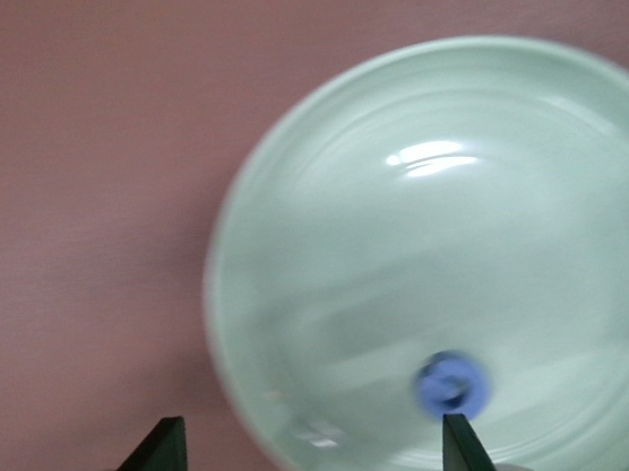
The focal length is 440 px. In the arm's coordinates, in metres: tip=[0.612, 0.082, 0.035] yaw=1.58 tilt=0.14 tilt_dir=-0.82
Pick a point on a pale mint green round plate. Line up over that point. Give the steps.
Pale mint green round plate: at (488, 197)
Going straight down, the gripper lands at: (325, 379)
Gap right in the image ≈ 0.067 m
Gap up in the image ≈ 0.081 m
Image right, in the arm's axes = (cos(yaw), sin(yaw)) = (cos(1.58), sin(1.58)) = (-0.009, 1.000)
Image up, in the arm's axes = (-sin(yaw), cos(yaw)) = (-1.000, -0.009)
Move = gap right · image right + gap up · image up = 0.067 · (-0.009, 1.000) + 0.081 · (-1.000, -0.009) = (-0.082, 0.066) m
New position = tip + move = (0.612, 0.082) + (-0.082, 0.066) = (0.530, 0.148) m
Length of the move = √((-0.082)² + 0.066²) = 0.105 m
Already lined up (within 0.02 m)? 0.105 ≥ 0.02, so no
